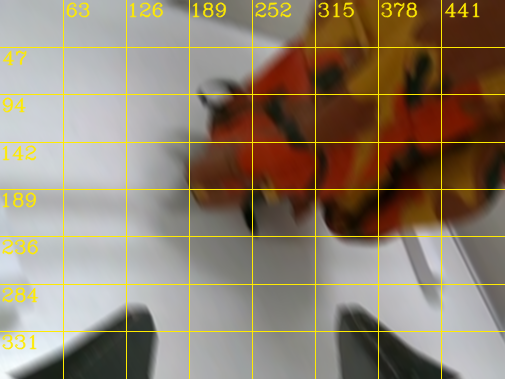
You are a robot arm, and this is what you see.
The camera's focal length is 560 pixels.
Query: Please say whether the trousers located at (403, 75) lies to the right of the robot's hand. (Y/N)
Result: Y
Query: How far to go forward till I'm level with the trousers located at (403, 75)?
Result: 250 mm
